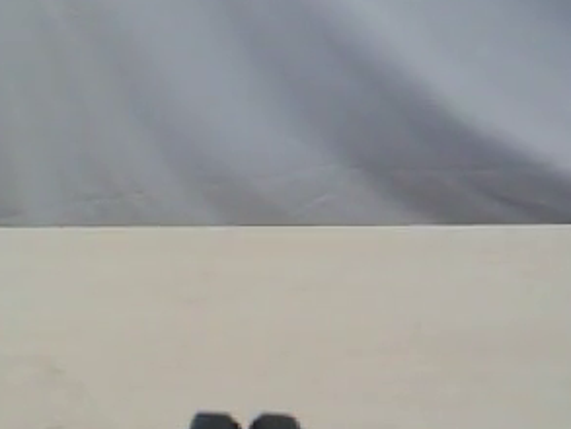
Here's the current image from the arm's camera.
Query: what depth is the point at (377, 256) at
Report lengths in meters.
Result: 0.668 meters.
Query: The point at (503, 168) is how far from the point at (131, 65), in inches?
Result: 19.9 inches.
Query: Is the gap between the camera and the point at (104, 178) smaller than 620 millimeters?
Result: No.
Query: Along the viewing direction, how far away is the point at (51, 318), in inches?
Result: 24.3 inches.
